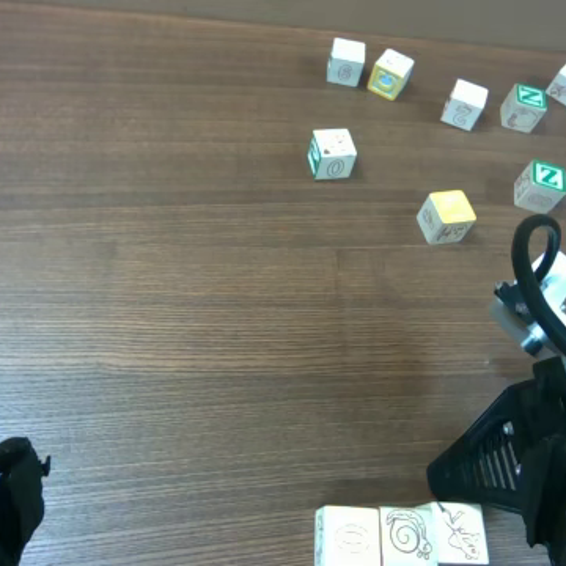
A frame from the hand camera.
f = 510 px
> How much lateral travel brings the tool tip in line with the oval-marked cube at (541, 186)?
8 inches to the right.
> How far should I advance the hand so its fingertips are level with the oval-marked cube at (541, 186)?
14 inches.
